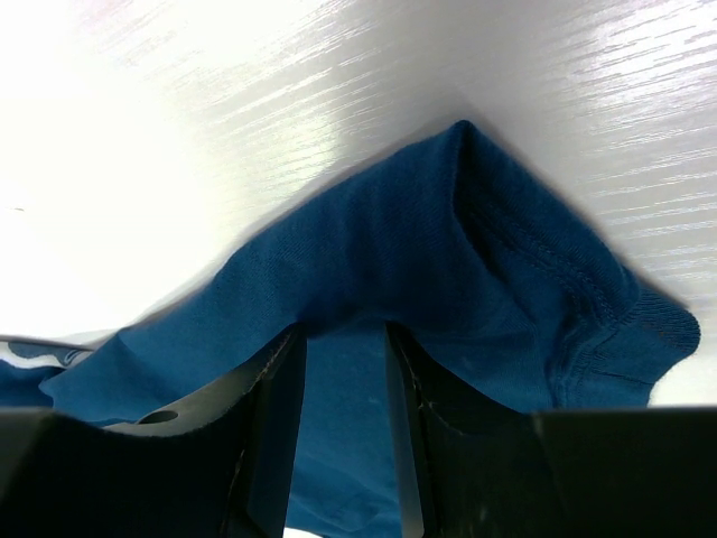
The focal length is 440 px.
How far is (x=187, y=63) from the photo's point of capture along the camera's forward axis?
0.10 meters

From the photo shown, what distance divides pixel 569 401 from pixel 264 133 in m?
0.13

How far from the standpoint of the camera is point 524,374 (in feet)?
0.46

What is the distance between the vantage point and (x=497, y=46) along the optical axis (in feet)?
0.28

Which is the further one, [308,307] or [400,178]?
[308,307]

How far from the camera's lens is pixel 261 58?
98mm

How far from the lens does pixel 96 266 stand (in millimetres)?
174

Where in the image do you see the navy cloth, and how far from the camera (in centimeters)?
(448,258), 11.6 centimeters

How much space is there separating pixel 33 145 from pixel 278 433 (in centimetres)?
11.6

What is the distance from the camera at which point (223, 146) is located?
0.384ft

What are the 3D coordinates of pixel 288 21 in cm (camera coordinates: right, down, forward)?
(-1.5, -5.2, 9.1)

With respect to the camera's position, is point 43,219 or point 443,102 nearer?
point 443,102

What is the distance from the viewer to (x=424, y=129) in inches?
3.97

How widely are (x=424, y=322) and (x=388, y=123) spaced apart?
6.0 centimetres

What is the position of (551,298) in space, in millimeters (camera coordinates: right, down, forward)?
(53, 7, 122)

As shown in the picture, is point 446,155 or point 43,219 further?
point 43,219

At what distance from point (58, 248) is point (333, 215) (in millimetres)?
122

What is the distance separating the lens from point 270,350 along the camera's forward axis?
0.11 metres
